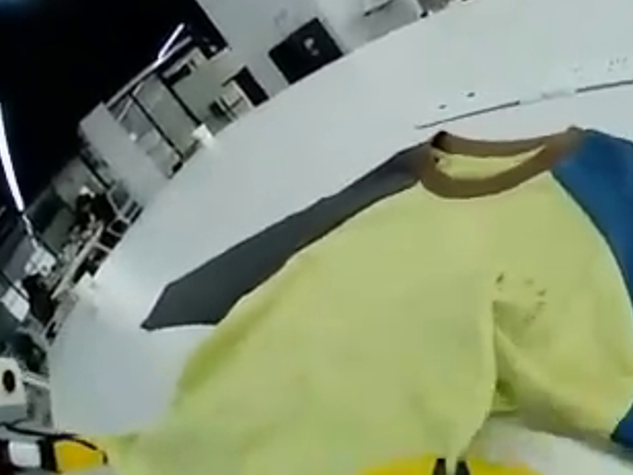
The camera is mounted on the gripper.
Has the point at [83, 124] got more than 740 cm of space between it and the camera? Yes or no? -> no
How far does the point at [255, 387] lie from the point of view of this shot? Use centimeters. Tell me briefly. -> Seen from the camera, the point at [255, 387] lies at a depth of 28.2 cm.
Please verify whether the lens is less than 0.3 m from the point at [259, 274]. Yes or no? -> no
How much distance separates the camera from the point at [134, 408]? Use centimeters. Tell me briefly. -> The distance between the lens and the point at [134, 408] is 42.2 cm.
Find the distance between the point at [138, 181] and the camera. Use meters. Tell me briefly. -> The point at [138, 181] lies at roughly 5.483 m from the camera.
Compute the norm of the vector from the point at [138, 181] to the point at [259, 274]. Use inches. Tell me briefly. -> As the crow flies, the point at [138, 181] to the point at [259, 274] is 222.3 in.
